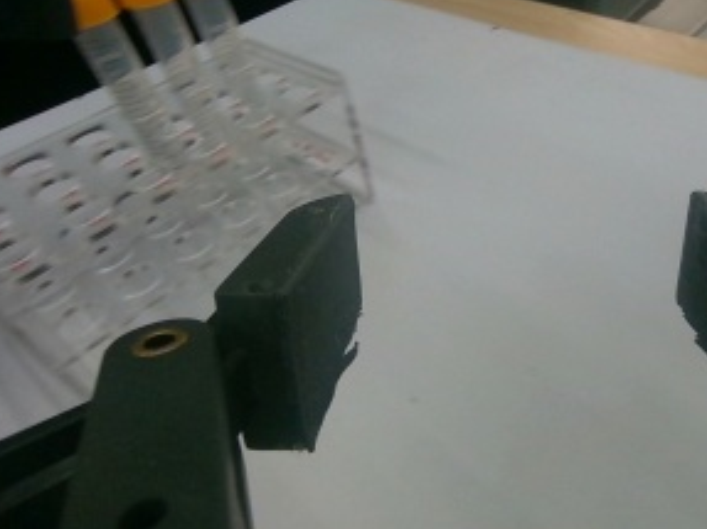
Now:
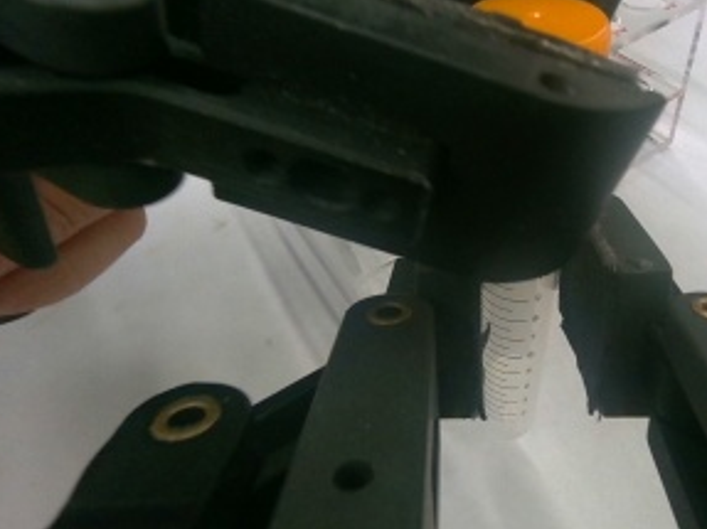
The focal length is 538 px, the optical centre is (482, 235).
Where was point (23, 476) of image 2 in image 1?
out of view
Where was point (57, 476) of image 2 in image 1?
out of view
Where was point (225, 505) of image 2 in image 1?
out of view
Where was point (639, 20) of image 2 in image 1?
[292, 108]
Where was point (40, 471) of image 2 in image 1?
out of view
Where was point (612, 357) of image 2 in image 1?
moved
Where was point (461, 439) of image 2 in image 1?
hidden
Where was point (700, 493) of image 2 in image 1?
on the gripper
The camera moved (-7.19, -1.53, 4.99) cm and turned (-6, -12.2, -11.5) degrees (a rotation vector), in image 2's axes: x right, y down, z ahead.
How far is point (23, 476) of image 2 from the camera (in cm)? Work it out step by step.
Same point in image 1: out of view, so can't triangulate
Estimated depth ≈ 16.6 cm
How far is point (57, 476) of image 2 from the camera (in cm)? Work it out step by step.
Same point in image 1: out of view, so can't triangulate
Estimated depth ≈ 16.5 cm
